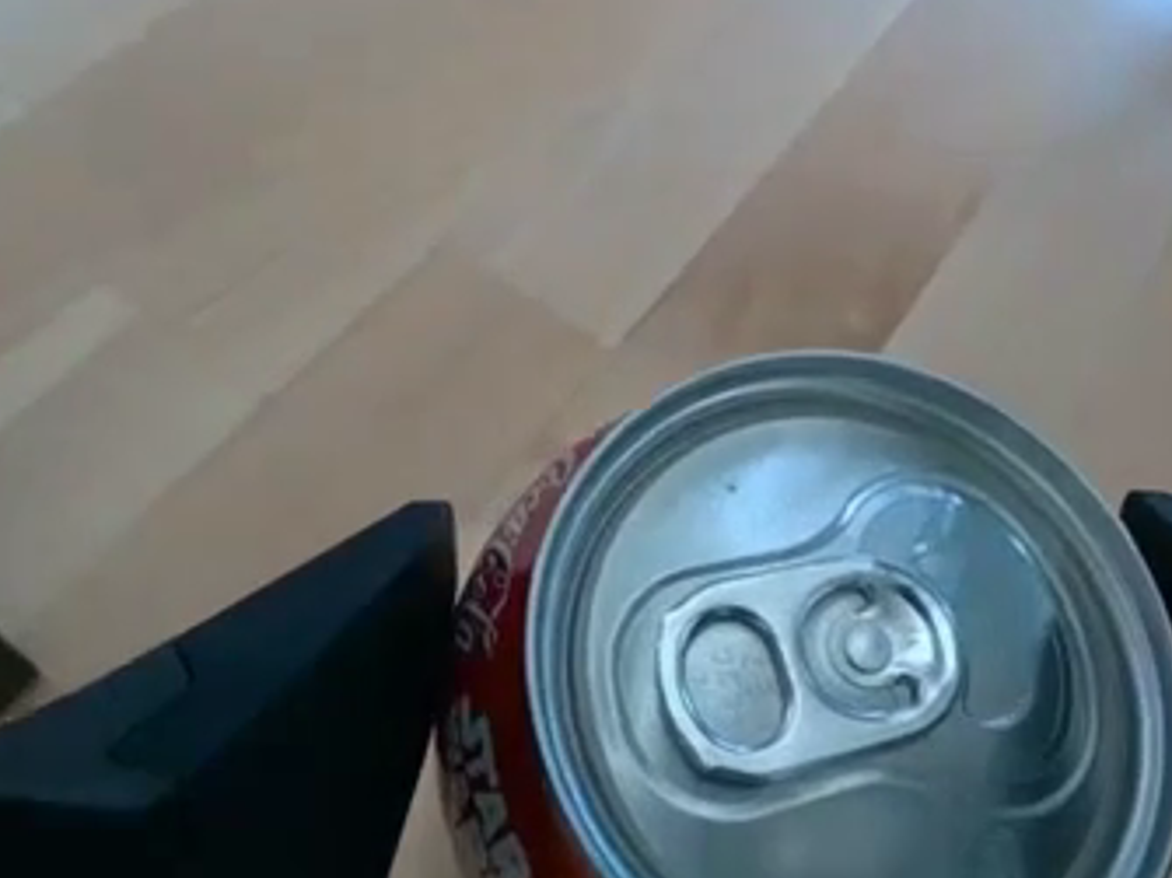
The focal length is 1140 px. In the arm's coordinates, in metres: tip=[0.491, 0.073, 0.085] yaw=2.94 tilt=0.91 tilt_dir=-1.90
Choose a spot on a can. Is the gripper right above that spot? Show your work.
Can: pixel (816, 711)
Spot straight below the gripper: (765, 548)
Gap right in the picture: about -0.001 m
Gap up in the picture: about -0.021 m
Picture right, in the arm's axes = (cos(yaw), sin(yaw)) = (cos(2.94), sin(2.94)) = (-0.980, 0.200)
Picture up, in the arm's axes = (-sin(yaw), cos(yaw)) = (-0.200, -0.980)
Move = gap right * picture right + gap up * picture up = -0.001 * (-0.980, 0.200) + (-0.021) * (-0.200, -0.980) = (0.005, 0.020) m
Goal = tip + move = (0.491, 0.073) + (0.005, 0.020) = (0.496, 0.093) m
Distance to move = sqrt(0.005^2 + 0.020^2) = 0.021 m
Lined up (within 0.02 m)? 0.021 >= 0.02, so no
